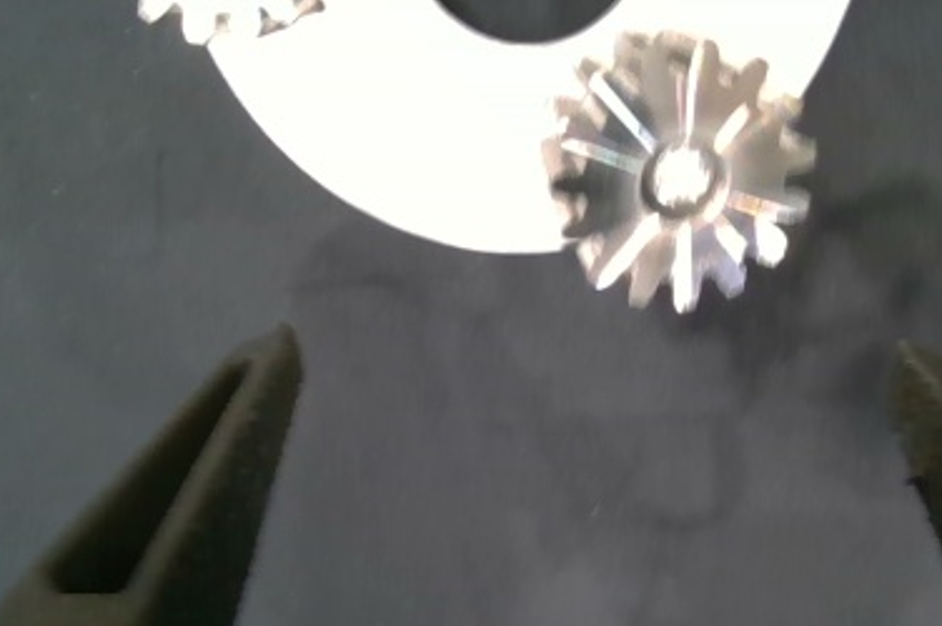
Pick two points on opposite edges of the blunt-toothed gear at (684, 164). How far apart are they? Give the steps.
Real span ≈ 4.6 cm
Edges: (563, 203), (792, 130)
Apparent span = √((792 − 563)² + (203 − 130)²) = 240 px
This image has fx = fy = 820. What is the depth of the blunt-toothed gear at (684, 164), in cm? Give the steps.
Distance from the camera = focal length × real span / apparent span = 820 × 4.6 / 240 = 15.7 cm
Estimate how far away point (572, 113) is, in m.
0.15
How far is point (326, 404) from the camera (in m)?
0.21
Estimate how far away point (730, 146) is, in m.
0.15
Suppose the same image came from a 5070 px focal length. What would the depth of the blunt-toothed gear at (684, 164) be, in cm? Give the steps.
Distance from the camera = focal length × real span / apparent span = 5070 × 4.6 / 240 = 97.2 cm
